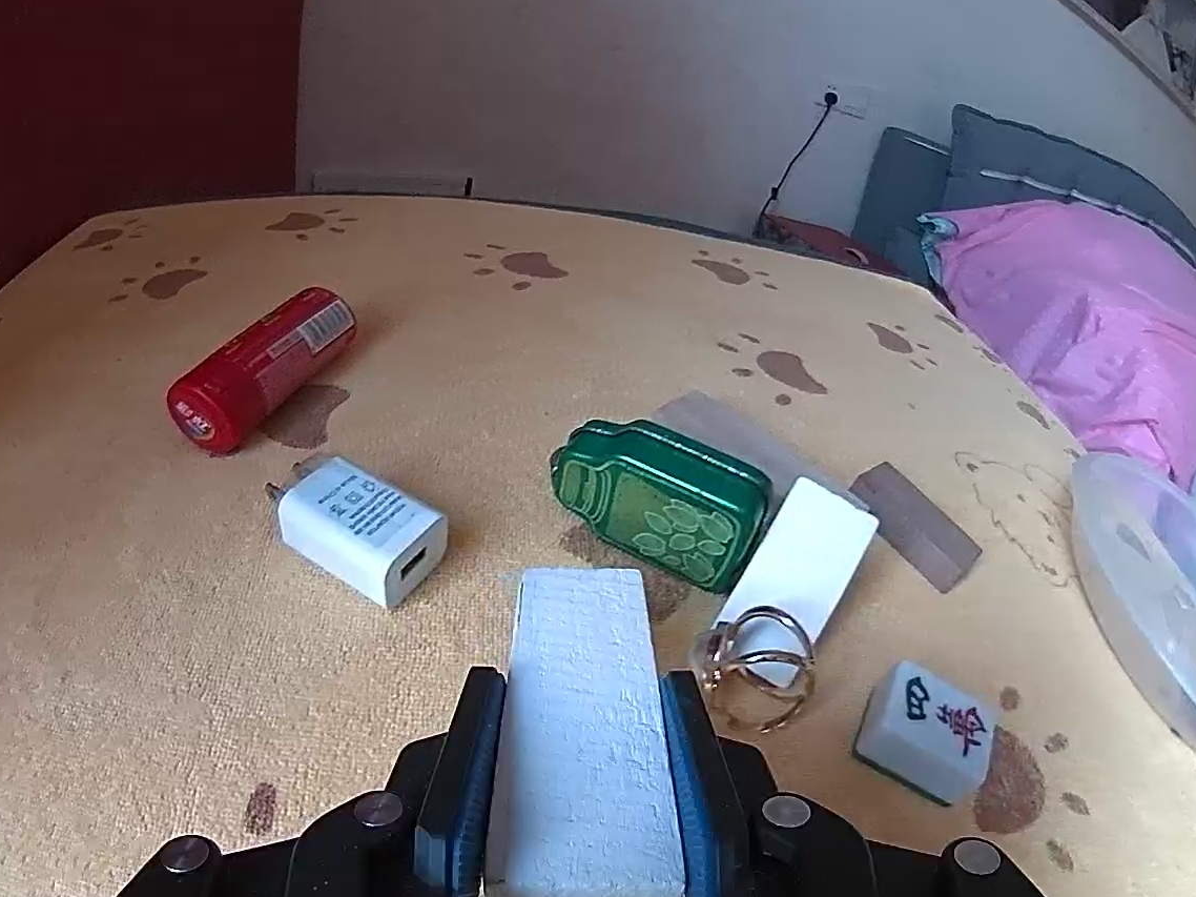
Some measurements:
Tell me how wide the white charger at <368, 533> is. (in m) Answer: 0.031 meters, roughly.
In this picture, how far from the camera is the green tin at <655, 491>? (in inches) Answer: 7.5 inches, roughly.
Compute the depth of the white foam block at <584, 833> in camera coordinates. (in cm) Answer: 8.9 centimeters.
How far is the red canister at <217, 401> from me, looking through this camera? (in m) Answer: Close to 0.198 meters.
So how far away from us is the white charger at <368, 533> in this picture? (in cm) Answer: Around 17.3 centimeters.
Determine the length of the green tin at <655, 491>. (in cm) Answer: It's 6.6 centimeters long.
